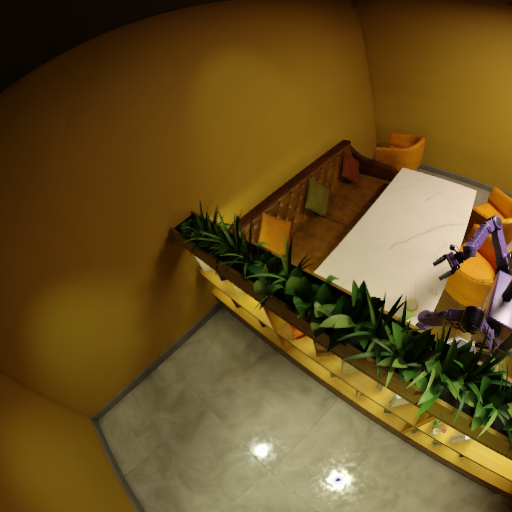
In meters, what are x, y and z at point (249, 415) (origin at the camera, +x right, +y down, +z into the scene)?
(-0.054, 1.319, 1.887)

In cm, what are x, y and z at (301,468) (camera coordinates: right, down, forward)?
(33.7, 157.4, 146.9)

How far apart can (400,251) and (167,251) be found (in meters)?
1.814

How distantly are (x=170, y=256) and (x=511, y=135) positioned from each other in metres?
4.341

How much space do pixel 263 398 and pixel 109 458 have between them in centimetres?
166.8

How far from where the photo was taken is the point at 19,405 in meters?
1.212

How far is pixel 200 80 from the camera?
1.649 m

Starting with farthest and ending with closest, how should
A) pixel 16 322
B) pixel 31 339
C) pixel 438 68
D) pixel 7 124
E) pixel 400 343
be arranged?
pixel 438 68
pixel 31 339
pixel 16 322
pixel 7 124
pixel 400 343

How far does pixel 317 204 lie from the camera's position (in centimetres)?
255.1

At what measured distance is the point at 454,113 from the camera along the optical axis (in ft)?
8.117

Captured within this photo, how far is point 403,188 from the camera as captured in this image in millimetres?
2150

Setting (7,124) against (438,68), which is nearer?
(7,124)

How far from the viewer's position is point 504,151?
2.183 meters

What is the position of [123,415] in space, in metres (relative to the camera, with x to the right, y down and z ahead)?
(-1.364, 1.642, 2.102)

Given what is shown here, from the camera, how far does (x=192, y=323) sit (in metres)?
2.578

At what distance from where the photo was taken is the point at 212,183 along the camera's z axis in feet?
6.966

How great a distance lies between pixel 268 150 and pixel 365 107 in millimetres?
2133

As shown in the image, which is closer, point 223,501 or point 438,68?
point 223,501

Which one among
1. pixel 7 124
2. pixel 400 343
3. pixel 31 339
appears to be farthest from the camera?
pixel 31 339

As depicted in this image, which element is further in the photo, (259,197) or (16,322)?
(259,197)

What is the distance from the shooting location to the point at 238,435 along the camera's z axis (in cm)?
178.0

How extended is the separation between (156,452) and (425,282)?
2587 millimetres

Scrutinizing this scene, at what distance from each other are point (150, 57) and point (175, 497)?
337.5 cm
